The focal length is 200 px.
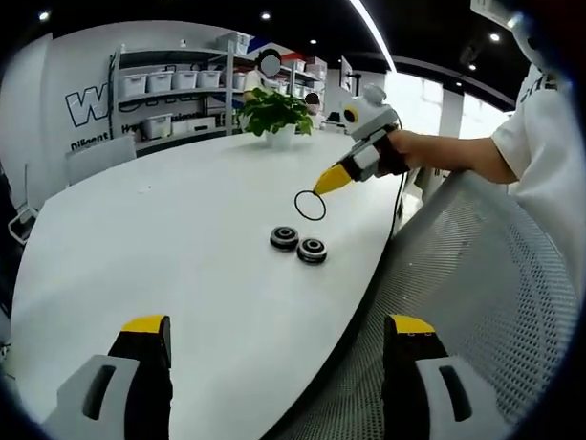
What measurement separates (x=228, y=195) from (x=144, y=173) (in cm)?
43.2

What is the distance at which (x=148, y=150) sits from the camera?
201.7cm

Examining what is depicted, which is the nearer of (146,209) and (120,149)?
(146,209)

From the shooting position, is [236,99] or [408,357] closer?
[408,357]

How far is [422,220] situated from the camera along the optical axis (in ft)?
0.960

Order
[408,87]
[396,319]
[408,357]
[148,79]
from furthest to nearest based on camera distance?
[408,87]
[148,79]
[396,319]
[408,357]

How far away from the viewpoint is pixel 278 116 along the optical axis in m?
0.837

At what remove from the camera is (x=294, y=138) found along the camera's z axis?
127.2 centimetres

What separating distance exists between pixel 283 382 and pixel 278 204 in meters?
0.338

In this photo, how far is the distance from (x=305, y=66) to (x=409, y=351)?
5037 millimetres

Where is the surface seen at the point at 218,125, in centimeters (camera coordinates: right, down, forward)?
(-106.8, -137.9, 257.5)

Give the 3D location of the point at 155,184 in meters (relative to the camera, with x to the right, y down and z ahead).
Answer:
(-0.405, -0.110, 0.493)

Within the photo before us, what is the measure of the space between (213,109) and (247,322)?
314.4cm

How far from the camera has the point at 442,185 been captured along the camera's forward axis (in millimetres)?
293

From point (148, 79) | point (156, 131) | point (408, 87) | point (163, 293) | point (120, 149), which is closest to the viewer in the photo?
point (163, 293)

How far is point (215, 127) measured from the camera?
2.425m

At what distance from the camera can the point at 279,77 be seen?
342.1cm

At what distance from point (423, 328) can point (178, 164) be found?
82.9 cm

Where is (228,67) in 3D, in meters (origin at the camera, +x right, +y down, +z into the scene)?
(-0.789, -1.962, 1.949)

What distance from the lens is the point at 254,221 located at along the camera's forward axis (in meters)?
0.358

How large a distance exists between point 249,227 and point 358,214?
0.226 metres

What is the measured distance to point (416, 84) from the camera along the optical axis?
380.9 centimetres

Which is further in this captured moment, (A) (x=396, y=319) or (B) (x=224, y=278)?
(B) (x=224, y=278)
